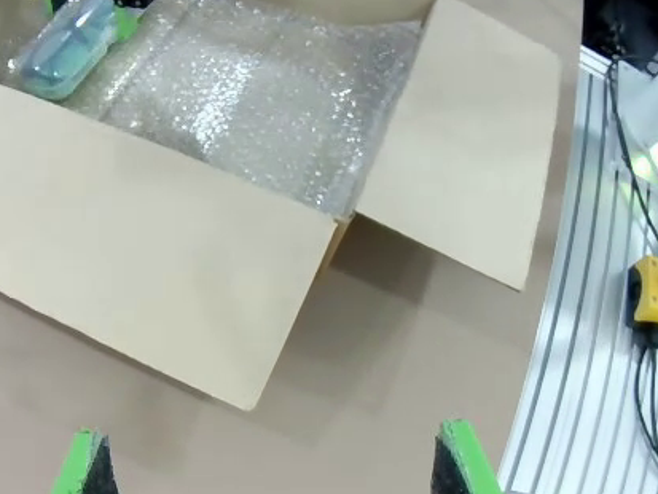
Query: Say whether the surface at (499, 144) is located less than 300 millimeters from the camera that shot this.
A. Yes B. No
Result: B. No
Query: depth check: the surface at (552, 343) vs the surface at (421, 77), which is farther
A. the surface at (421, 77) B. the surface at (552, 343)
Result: B. the surface at (552, 343)
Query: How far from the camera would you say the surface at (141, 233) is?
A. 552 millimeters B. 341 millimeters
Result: B. 341 millimeters
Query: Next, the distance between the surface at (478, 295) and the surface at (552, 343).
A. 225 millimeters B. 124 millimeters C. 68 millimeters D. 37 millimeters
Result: A. 225 millimeters
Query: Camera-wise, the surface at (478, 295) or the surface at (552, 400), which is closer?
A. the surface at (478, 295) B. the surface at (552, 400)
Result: A. the surface at (478, 295)
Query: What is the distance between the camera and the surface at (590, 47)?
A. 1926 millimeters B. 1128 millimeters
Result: A. 1926 millimeters
